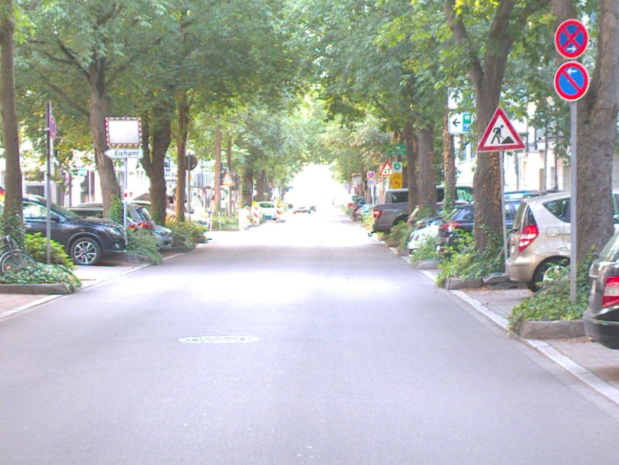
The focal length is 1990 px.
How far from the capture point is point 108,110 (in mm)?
51165

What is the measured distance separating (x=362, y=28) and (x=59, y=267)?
15876 mm

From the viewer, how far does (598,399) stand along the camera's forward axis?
15.4 metres

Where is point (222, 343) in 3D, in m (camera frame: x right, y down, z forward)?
(-0.92, 1.17, 21.18)

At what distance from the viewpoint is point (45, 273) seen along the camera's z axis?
34.3 meters

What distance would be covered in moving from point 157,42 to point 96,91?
2505 mm

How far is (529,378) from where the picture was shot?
672 inches

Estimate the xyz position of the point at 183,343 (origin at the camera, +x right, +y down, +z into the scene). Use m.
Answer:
(-1.34, 1.17, 21.25)

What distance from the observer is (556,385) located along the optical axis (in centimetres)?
1637

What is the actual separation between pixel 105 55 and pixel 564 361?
35.0m

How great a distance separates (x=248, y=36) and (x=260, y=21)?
28.2 ft

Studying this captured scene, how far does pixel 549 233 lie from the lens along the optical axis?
2917cm

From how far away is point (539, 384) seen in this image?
16.4m

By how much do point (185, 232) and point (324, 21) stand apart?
54.9 feet

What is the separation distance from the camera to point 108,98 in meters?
54.9

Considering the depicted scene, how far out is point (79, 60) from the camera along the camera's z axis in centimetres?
5026

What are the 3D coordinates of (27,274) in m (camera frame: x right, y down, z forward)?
(-4.83, 0.71, 34.16)
